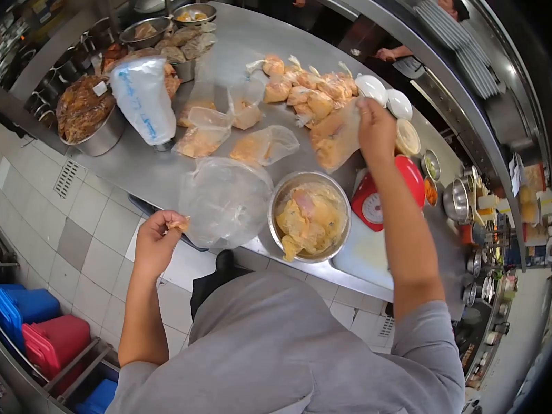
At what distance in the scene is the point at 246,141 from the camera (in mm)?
529

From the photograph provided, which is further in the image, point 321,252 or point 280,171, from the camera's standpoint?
point 280,171

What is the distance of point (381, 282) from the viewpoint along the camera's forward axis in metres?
0.629

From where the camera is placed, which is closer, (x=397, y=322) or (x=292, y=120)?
(x=397, y=322)

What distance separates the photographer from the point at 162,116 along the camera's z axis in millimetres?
362

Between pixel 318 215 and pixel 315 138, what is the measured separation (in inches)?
9.19

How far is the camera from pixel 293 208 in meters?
0.534

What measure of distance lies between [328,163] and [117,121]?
21.78 inches

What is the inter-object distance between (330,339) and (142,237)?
0.336 meters

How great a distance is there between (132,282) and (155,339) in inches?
4.65

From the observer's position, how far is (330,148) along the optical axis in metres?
0.464

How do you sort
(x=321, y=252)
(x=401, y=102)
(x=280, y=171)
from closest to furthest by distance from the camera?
(x=321, y=252)
(x=280, y=171)
(x=401, y=102)

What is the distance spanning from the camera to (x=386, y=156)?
12.58 inches

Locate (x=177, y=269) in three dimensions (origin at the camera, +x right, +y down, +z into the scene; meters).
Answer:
(-0.674, 0.433, 1.318)

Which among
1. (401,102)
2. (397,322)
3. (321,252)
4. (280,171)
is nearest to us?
(397,322)

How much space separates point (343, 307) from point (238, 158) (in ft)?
5.066

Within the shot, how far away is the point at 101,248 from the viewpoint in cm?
111.2

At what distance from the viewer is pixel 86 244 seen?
107.9cm

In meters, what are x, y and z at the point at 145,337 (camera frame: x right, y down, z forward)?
(-0.222, 0.229, 0.268)

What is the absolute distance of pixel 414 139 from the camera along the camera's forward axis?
0.708 metres

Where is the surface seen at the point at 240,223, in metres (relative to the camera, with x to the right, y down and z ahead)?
(-0.084, 0.039, 0.498)

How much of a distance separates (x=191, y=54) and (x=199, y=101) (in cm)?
15.8

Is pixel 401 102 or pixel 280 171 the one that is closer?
pixel 280 171
